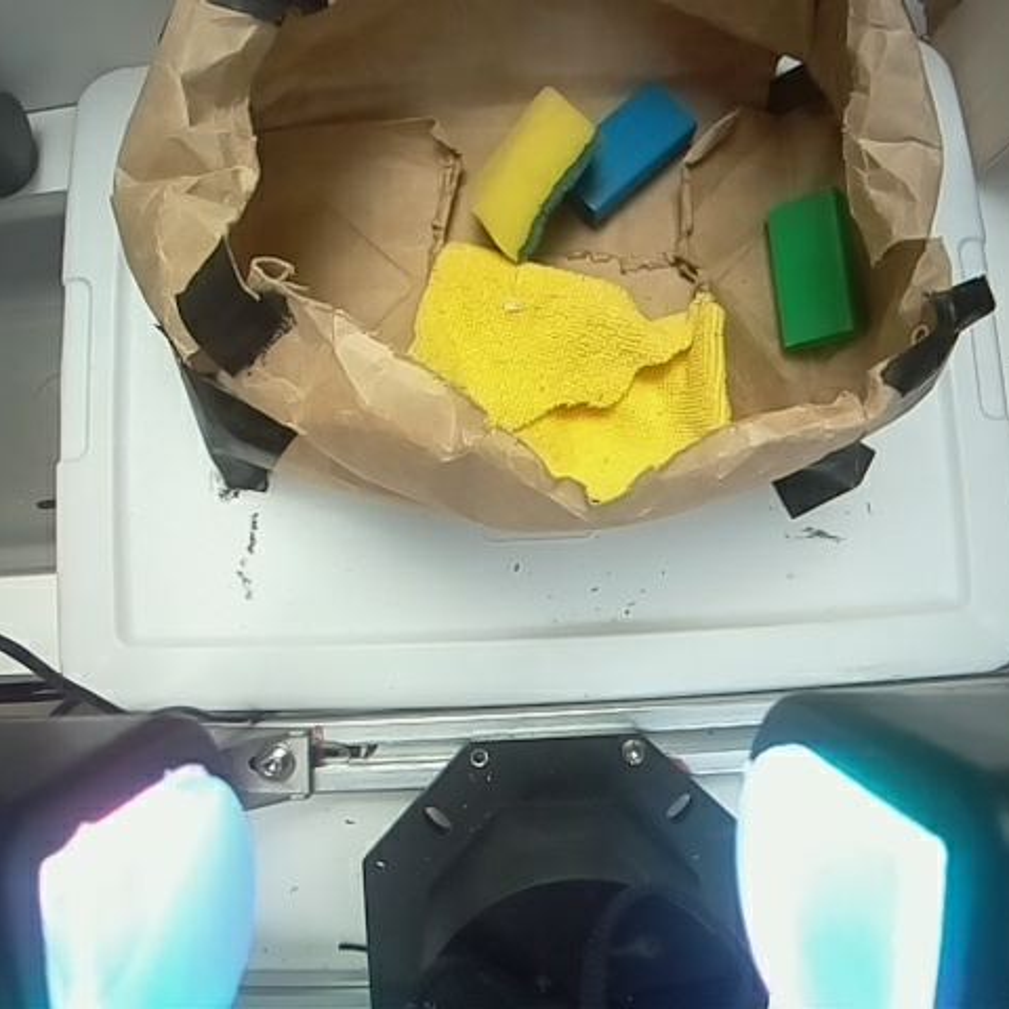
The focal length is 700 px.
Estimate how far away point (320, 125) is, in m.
0.303
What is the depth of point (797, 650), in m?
0.282
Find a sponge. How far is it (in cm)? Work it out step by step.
Location: (545, 152)
Endpoints: (491, 236), (572, 106)
Span in pixels = √((572 − 491)² + (236 − 106)²) = 153 px
Real span ≈ 6.0 cm
Depth = focal length × real span / span in pixels = 700 × 6.0 / 153 = 27.5 cm
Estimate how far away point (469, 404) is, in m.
0.166
